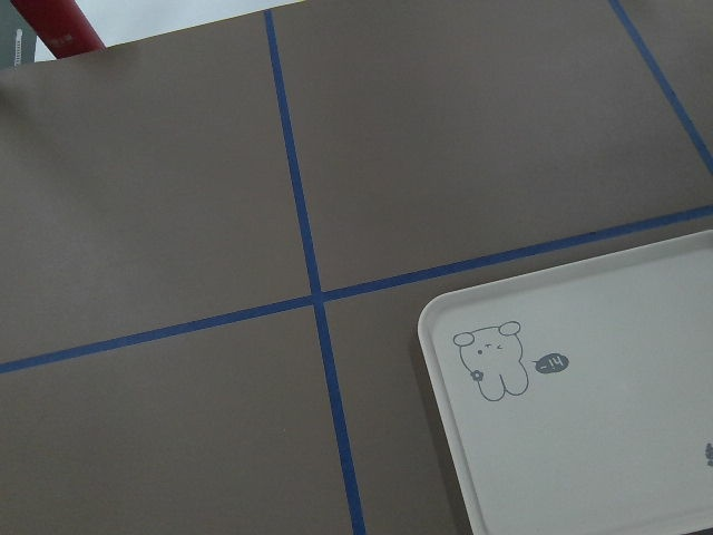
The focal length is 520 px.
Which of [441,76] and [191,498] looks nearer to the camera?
[191,498]

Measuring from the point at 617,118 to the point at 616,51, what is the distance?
0.305 ft

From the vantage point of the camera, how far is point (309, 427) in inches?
17.41

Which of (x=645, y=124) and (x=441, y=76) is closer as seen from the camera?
(x=645, y=124)

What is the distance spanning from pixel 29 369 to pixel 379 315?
33.6 cm

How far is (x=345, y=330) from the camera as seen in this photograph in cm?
47.4

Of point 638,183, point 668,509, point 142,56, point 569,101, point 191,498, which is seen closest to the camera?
point 668,509

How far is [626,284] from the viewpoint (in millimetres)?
461

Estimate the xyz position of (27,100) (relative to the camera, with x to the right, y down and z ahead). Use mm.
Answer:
(-407, -210, 637)

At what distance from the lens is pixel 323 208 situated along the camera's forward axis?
529 mm

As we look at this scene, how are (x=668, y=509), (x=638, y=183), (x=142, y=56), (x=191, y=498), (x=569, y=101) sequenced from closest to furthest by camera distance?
(x=668, y=509) < (x=191, y=498) < (x=638, y=183) < (x=569, y=101) < (x=142, y=56)

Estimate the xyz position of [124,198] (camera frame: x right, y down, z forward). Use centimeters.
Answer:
(-25.2, -7.7, 56.0)

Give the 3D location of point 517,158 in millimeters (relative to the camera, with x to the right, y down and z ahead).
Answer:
(164, -114, 528)

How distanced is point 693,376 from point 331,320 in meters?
0.308

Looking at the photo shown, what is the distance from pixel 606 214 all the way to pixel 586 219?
19 millimetres

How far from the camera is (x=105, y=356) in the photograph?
0.488m

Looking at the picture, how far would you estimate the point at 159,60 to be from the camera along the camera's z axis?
0.641 metres

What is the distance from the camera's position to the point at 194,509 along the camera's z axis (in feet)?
1.395

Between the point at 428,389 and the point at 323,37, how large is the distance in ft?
1.436

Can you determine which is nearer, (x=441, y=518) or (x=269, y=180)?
(x=441, y=518)

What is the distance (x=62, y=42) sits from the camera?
25.77 inches

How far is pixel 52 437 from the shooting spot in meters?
0.462

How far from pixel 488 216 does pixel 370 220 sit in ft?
0.379
